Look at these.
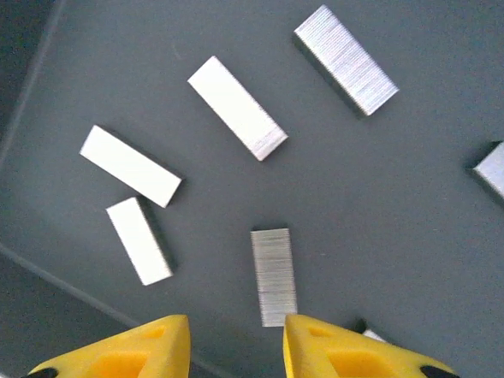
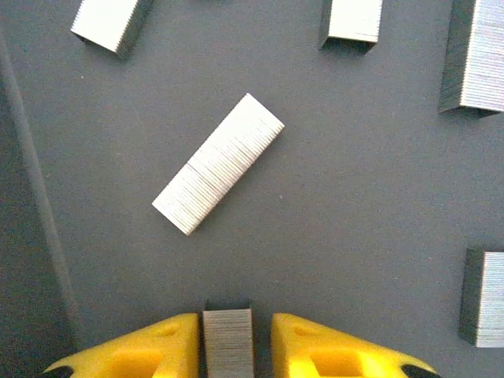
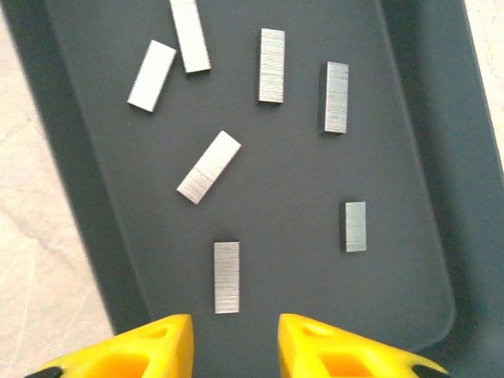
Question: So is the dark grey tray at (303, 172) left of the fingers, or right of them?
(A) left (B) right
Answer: (B) right

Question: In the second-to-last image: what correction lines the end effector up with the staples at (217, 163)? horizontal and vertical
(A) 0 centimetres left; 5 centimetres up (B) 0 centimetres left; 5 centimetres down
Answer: (A) 0 centimetres left; 5 centimetres up

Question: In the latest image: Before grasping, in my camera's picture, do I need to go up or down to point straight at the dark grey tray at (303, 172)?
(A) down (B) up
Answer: (B) up

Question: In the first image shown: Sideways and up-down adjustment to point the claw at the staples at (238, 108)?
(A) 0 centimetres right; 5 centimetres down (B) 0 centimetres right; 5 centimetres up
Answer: (B) 0 centimetres right; 5 centimetres up

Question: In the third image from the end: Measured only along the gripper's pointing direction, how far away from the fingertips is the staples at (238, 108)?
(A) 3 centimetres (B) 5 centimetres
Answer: (B) 5 centimetres

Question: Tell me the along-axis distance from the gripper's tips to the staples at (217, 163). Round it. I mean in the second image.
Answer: 1 centimetre

